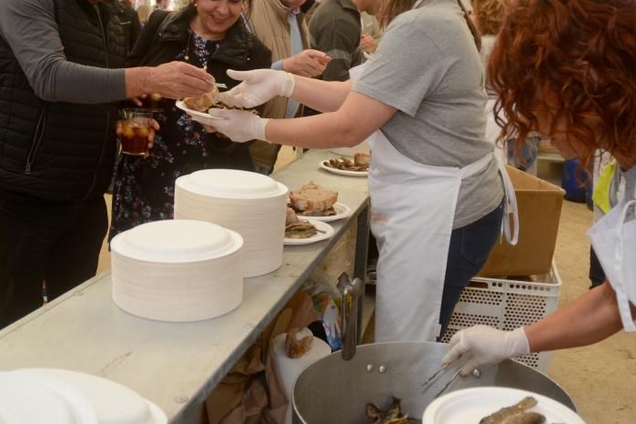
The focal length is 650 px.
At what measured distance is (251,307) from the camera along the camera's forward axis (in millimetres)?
1509

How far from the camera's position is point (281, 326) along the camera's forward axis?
2.22 meters

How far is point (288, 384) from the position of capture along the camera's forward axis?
7.05ft

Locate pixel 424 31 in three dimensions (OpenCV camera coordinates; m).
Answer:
(0.31, -0.52, 1.85)

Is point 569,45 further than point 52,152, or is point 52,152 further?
point 52,152

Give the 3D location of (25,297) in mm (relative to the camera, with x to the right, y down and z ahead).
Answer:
(-1039, 303, 2401)

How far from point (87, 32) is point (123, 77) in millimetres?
378

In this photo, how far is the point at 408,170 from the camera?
6.88 ft

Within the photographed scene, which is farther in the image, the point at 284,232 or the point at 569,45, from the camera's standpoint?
the point at 284,232

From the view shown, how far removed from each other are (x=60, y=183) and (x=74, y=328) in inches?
42.3

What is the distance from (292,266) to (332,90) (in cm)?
84

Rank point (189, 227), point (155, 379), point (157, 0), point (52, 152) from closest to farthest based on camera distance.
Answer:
point (155, 379) → point (189, 227) → point (52, 152) → point (157, 0)

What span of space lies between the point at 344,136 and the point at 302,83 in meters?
0.52

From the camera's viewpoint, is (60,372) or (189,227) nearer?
(60,372)

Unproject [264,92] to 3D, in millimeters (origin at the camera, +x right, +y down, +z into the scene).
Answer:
(-186, -420, 2282)

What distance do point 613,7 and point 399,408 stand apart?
1.24 m

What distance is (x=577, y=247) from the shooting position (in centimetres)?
559

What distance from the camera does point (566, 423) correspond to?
1.32 m

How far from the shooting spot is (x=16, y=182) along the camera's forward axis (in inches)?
88.1

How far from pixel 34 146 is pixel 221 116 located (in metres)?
0.64

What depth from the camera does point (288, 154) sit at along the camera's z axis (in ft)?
28.7

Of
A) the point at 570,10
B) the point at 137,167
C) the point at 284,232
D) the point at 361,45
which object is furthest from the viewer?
the point at 361,45

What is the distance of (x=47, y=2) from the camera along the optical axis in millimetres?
2144
